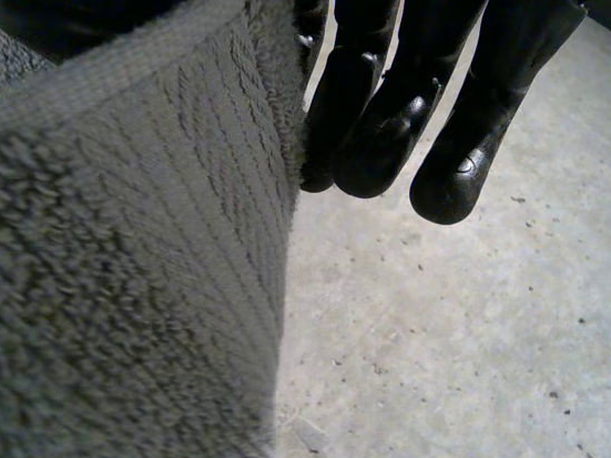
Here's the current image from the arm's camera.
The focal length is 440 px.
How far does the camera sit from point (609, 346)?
It's 60.9cm away.
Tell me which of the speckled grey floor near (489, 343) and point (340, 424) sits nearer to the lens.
Should be point (340, 424).
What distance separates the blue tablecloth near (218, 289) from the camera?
I can't see the blue tablecloth here.
